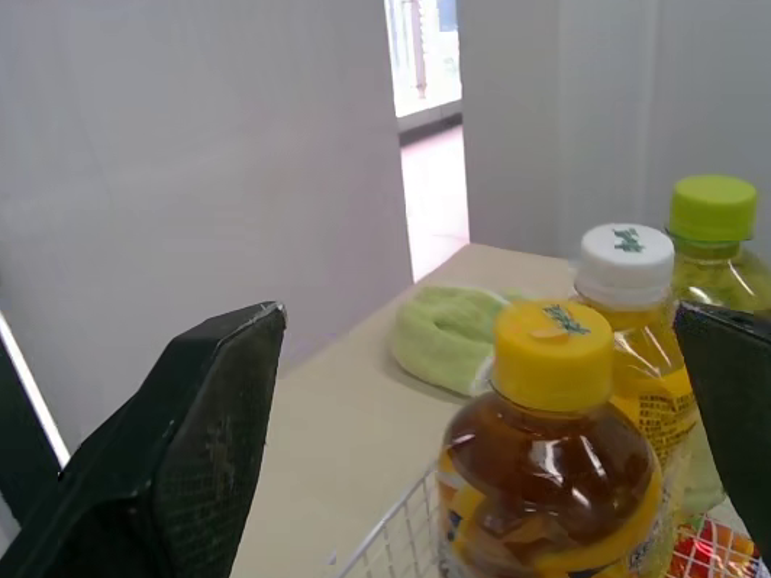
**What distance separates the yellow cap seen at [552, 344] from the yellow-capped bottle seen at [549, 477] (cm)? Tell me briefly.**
3.3cm

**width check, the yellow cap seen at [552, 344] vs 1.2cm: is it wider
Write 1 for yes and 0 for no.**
1

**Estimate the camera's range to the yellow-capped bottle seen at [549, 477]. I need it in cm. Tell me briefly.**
Somewhere near 13.5cm.

